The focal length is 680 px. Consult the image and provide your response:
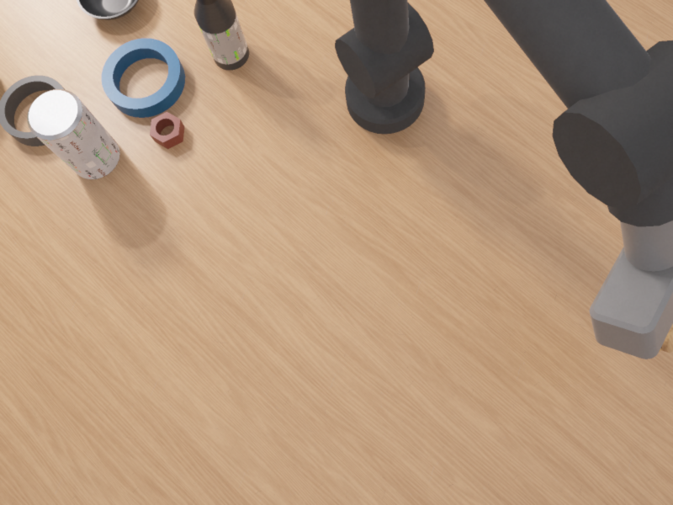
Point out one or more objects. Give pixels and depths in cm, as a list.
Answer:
- can (73, 134): 78.8 cm
- nut (161, 124): 90.0 cm

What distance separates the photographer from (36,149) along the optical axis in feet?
3.003

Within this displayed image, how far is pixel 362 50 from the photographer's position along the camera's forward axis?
0.742m

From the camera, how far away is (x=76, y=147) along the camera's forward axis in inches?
31.88

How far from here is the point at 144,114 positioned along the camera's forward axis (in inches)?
35.80

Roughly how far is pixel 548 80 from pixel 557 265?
0.389 m

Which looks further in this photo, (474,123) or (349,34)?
(474,123)

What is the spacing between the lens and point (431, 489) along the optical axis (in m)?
0.749

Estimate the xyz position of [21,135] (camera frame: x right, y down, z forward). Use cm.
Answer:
(-41.4, -15.4, 89.6)

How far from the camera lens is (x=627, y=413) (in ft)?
2.479

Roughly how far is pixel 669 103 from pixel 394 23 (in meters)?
0.354

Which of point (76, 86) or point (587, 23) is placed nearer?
point (587, 23)

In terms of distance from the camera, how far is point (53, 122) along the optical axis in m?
0.784

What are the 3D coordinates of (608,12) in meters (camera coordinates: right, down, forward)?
(0.175, -0.154, 0.439)

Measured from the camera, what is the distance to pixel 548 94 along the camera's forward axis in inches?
34.57

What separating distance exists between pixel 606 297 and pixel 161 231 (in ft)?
1.793

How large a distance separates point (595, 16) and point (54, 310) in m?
0.695

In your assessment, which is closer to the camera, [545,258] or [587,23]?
[587,23]
